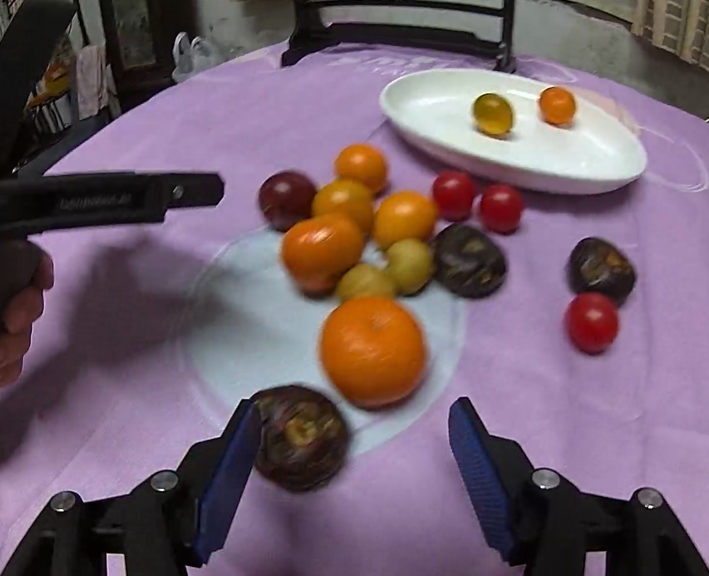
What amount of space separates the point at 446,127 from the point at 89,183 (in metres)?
0.306

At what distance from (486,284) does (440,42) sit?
18.70 inches

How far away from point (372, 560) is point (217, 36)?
71.92 inches

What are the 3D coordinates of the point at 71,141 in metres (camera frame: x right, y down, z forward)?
(-1.514, -0.816, 1.495)

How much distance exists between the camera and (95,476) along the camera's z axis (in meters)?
0.132

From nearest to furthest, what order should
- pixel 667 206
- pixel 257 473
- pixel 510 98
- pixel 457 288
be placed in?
1. pixel 257 473
2. pixel 457 288
3. pixel 667 206
4. pixel 510 98

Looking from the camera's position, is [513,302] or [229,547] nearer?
[229,547]

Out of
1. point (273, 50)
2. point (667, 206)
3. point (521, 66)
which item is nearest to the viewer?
point (667, 206)

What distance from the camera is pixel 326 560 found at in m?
0.113

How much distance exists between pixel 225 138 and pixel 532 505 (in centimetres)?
38.5

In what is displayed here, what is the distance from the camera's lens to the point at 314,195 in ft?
0.746

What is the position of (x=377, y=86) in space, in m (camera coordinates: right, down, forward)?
(0.027, -0.242, 0.409)

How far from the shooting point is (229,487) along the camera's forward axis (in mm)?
83

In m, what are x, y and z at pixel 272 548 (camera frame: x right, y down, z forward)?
(-0.032, 0.098, 0.116)

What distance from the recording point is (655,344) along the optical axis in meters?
0.161

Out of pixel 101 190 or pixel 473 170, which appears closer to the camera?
pixel 101 190

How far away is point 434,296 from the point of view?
0.650 feet

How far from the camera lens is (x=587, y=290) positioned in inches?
7.12

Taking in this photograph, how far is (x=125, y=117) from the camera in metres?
0.432

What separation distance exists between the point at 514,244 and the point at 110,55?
210.0 centimetres

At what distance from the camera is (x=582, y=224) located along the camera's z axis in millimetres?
234

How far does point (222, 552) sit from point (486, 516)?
0.104 meters

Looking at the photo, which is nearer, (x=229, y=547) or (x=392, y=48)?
(x=229, y=547)
